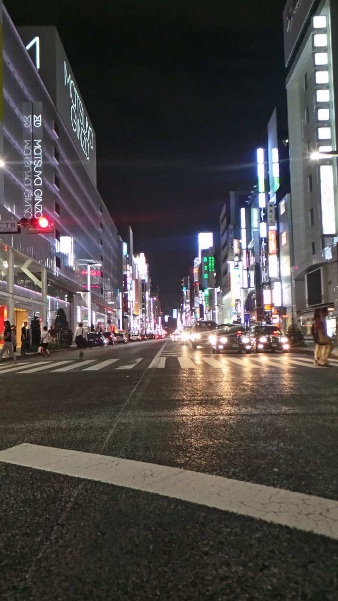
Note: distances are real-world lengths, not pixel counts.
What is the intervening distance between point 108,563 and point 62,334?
1370 inches

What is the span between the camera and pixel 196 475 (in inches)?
128

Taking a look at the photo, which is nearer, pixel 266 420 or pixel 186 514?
pixel 186 514

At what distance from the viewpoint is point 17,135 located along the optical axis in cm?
3222

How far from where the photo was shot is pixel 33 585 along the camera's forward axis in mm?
1854

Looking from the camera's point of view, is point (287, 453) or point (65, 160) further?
point (65, 160)

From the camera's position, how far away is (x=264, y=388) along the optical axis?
26.3 ft

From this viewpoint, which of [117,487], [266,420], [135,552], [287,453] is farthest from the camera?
[266,420]

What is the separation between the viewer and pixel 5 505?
277cm

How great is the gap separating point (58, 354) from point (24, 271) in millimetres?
10150

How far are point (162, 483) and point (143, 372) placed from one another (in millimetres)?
8582

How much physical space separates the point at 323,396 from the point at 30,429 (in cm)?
449

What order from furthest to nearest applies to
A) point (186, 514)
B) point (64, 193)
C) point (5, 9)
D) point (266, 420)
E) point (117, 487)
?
point (64, 193) → point (5, 9) → point (266, 420) → point (117, 487) → point (186, 514)

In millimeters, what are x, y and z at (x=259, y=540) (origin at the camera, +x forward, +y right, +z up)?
(2164, 444, -1177)

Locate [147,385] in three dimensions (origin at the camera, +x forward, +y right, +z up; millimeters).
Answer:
(8804, -421, -1697)

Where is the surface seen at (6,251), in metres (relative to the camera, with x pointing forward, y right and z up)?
(24.97, -9.12, 2.73)

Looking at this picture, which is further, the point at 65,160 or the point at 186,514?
the point at 65,160

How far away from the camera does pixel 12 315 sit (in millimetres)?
24435

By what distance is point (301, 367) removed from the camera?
493 inches

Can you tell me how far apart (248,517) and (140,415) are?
3.43 meters

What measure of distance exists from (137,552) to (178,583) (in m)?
0.33

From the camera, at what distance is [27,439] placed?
4.61 metres

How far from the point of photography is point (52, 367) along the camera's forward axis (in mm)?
14536
